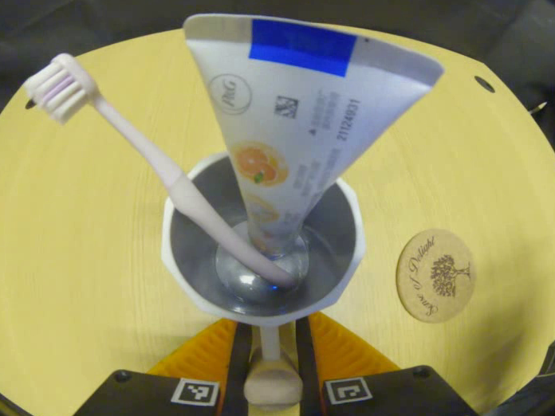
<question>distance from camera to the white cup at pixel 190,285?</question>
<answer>Approximately 89 millimetres</answer>
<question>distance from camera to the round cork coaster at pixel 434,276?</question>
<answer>Approximately 196 millimetres</answer>
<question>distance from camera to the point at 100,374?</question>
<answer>Approximately 137 millimetres</answer>
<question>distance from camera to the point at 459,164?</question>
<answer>Approximately 250 millimetres</answer>
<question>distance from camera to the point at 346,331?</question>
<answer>Approximately 112 millimetres</answer>
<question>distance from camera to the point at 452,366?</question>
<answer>Approximately 166 millimetres</answer>
